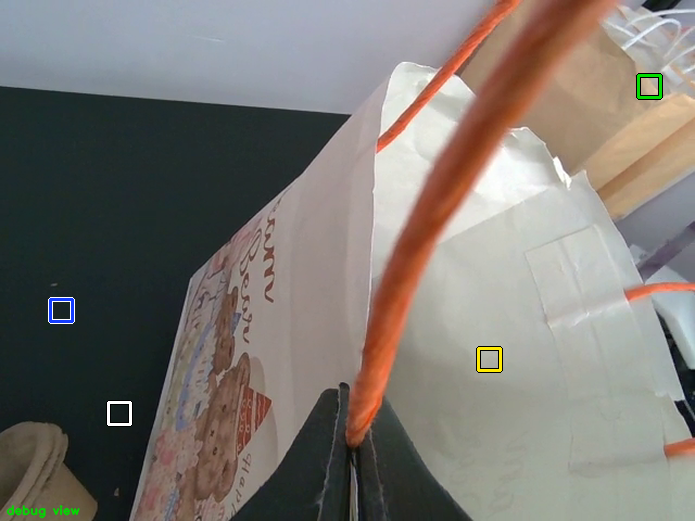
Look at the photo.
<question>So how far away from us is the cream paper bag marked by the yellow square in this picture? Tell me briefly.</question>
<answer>Somewhere near 240 millimeters.</answer>
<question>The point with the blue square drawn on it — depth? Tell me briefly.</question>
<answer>Estimated at 326 millimeters.</answer>
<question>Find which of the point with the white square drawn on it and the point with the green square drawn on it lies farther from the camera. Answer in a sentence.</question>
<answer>The point with the green square drawn on it, by depth.</answer>
